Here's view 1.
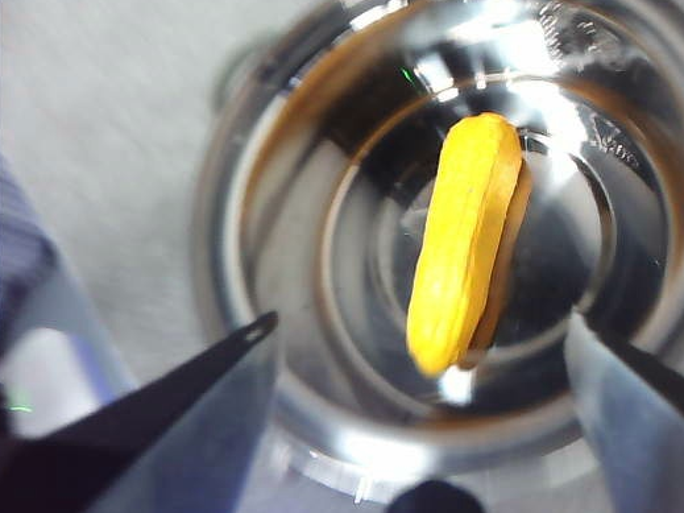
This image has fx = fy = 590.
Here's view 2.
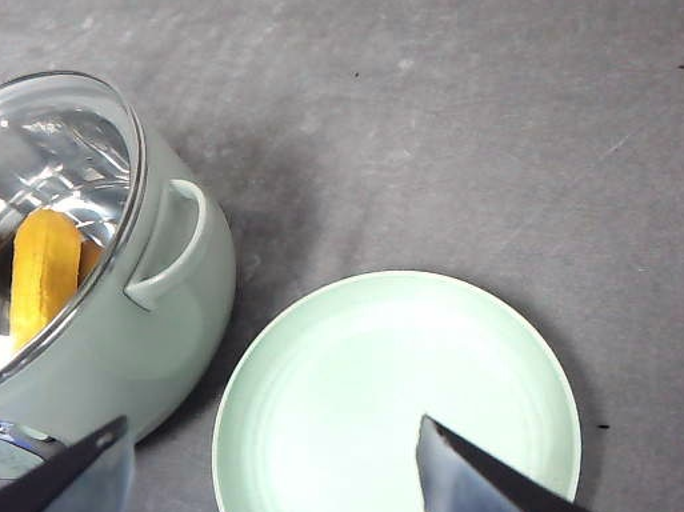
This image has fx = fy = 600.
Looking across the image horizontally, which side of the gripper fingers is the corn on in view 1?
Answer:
right
